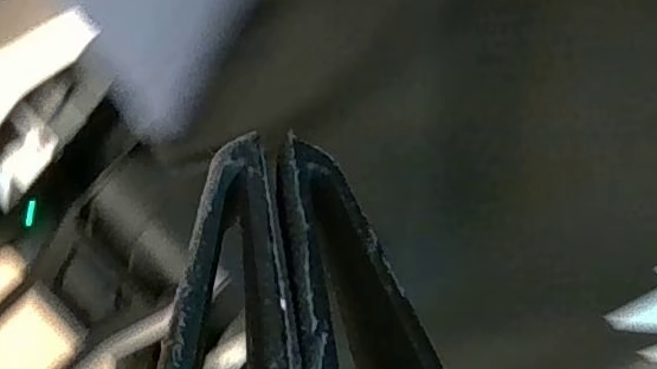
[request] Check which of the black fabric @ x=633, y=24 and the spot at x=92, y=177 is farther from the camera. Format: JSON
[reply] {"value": "spot at x=92, y=177"}
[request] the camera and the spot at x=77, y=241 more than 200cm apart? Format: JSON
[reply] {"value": false}
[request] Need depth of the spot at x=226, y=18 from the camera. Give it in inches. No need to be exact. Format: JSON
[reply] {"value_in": 7}
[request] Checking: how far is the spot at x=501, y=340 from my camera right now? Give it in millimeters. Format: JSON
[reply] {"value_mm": 174}
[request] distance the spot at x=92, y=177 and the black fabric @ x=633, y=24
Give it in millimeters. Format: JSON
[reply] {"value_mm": 606}
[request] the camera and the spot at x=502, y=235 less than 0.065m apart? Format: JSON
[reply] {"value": false}
